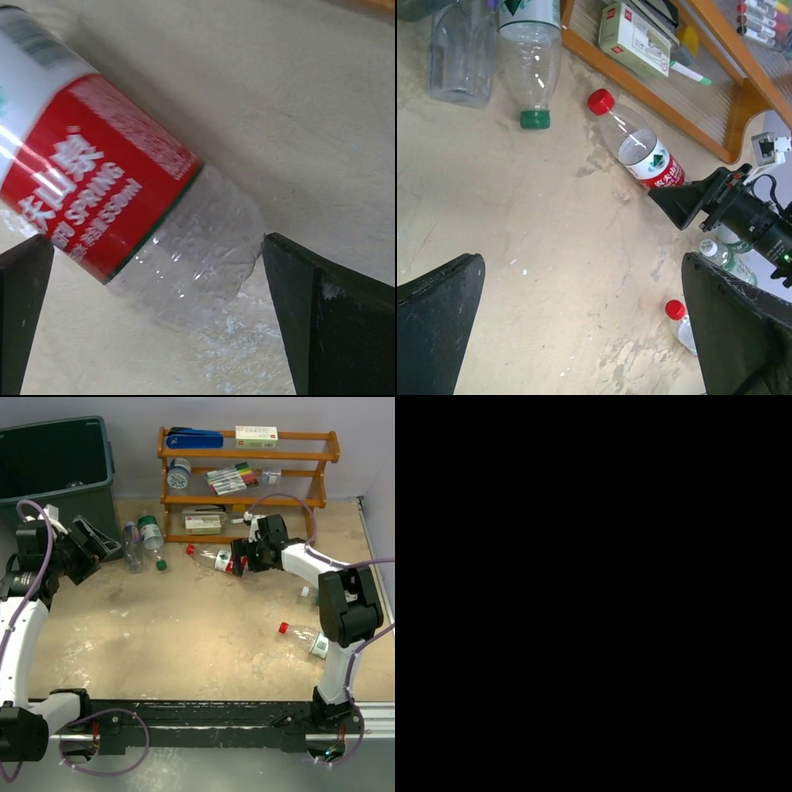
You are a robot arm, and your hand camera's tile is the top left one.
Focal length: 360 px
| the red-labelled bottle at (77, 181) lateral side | left |
